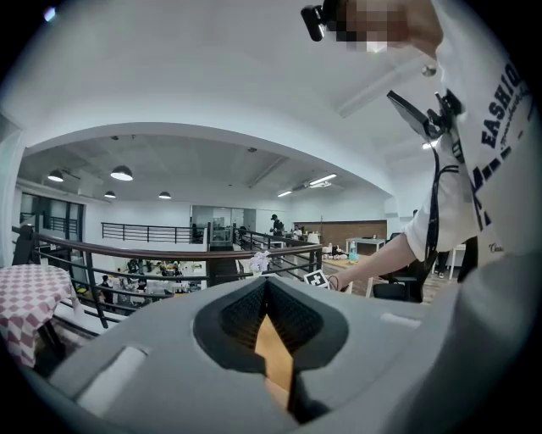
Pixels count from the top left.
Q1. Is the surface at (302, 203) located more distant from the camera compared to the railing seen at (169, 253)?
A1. Yes.

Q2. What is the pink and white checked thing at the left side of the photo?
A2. A tablecloth.

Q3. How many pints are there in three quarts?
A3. There are six pints in three quarts.

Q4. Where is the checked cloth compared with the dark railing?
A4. The checked cloth is to the left of the dark railing, near its left end.

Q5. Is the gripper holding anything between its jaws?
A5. Nothing that can be clearly seen.

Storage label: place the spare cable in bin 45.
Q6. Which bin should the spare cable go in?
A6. Bin 45.

